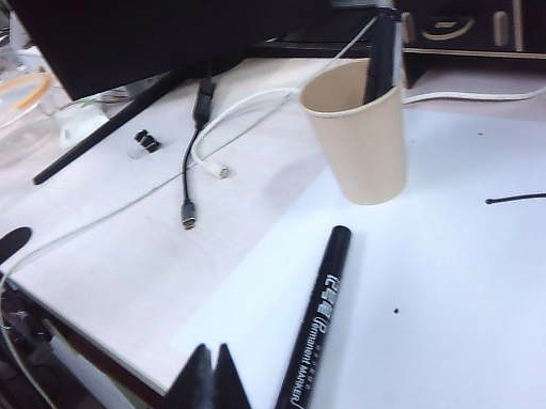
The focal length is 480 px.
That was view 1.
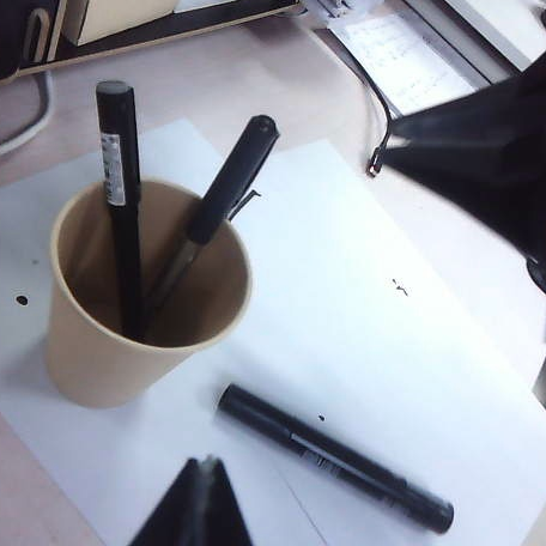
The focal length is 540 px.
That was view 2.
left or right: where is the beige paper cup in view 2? left
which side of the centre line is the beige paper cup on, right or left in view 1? right
